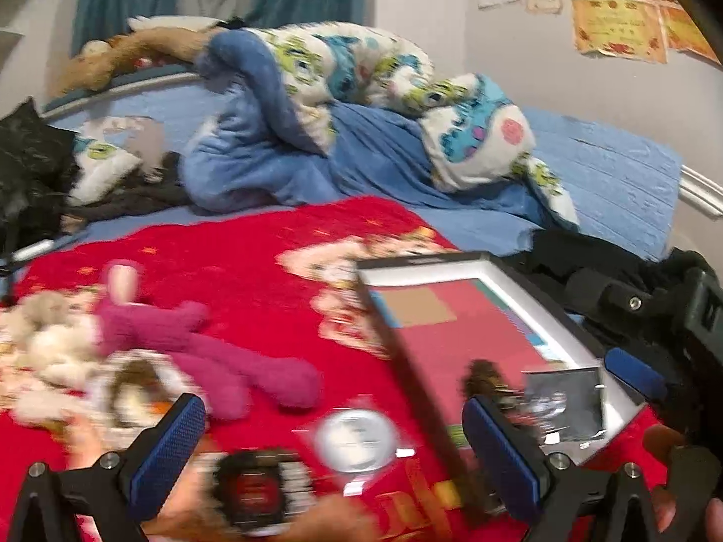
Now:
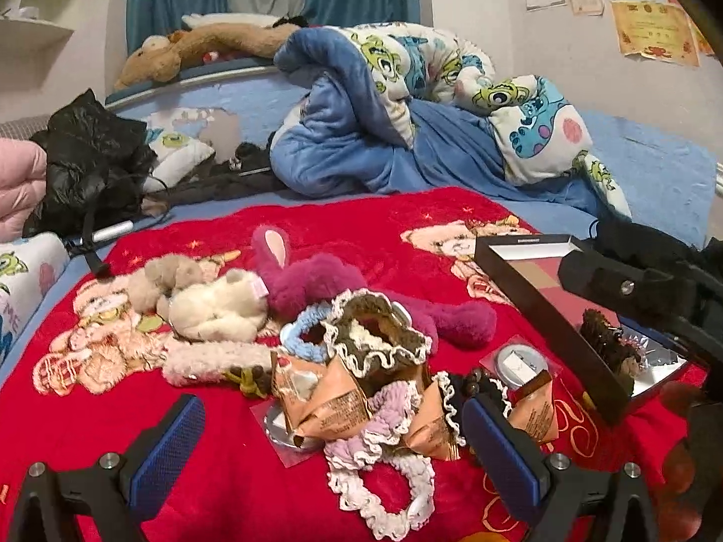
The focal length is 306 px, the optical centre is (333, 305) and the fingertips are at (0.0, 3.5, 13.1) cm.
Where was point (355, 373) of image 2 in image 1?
[106, 446]
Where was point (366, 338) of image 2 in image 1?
[131, 407]
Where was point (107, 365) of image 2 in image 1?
out of view
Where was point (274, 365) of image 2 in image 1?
[66, 422]
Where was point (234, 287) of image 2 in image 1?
[74, 333]
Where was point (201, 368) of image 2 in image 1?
[29, 415]
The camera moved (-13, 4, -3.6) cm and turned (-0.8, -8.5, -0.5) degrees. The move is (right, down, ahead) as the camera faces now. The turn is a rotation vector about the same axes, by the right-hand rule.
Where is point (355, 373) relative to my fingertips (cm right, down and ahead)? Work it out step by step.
Same point in image 1: (106, 446)
Lens distortion: too large to triangulate
Estimated depth: about 19.1 cm
Right of the camera = (x - centre x) * depth / focal length = (355 - 333) * 19.1 / 306 = 1.4 cm
Down from the camera = (y - centre y) * depth / focal length = (373 - 305) * 19.1 / 306 = 4.2 cm
From the fingertips = (right, down, depth) - fingertips = (1.4, 4.2, 19.1) - (0.0, 3.5, 13.1) = (1.4, 0.7, 6.0) cm
Would closing now pinch that exact spot? no
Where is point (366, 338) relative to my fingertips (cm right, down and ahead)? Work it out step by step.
Same point in image 1: (131, 407)
Lens distortion: too large to triangulate
Estimated depth: about 21.4 cm
Right of the camera = (x - centre x) * depth / focal length = (366 - 333) * 21.4 / 306 = 2.3 cm
Down from the camera = (y - centre y) * depth / focal length = (338 - 305) * 21.4 / 306 = 2.3 cm
From the fingertips = (right, down, depth) - fingertips = (2.3, 2.3, 21.4) - (0.0, 3.5, 13.1) = (2.3, -1.2, 8.3) cm
Would closing now pinch that exact spot? no
